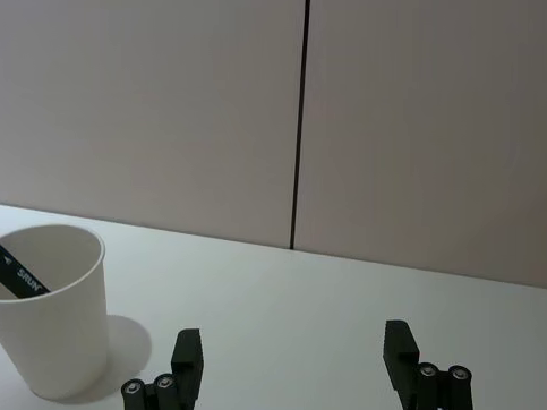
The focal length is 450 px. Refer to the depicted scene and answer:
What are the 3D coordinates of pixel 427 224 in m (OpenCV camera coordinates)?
(0.178, 0.023, 0.509)

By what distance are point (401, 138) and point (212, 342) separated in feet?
0.929

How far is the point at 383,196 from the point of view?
0.504 m

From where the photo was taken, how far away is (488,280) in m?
0.525

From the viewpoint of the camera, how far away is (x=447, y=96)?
43.7cm

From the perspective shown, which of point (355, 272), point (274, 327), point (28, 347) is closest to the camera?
point (28, 347)

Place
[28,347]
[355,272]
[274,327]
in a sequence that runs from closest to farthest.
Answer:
[28,347], [274,327], [355,272]

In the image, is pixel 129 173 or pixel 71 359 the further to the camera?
pixel 129 173

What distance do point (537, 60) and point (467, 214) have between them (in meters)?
0.172

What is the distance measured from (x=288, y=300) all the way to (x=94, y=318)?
0.204m

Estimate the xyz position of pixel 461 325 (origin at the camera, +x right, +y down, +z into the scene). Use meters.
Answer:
(0.199, 0.128, 0.461)

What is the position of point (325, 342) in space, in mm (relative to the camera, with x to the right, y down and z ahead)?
(51, 136, 436)

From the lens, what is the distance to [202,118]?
19.88 inches

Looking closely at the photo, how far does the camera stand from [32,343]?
32.9 cm

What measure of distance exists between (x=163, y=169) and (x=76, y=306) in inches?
9.63

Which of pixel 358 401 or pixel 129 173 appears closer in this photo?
pixel 358 401

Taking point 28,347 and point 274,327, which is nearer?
point 28,347

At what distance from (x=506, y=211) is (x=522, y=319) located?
119 mm

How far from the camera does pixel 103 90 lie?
0.512 metres

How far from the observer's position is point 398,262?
540 millimetres

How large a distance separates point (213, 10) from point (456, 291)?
15.91 inches

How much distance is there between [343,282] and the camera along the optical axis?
1.680 ft

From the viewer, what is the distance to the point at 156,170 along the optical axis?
1.804 feet
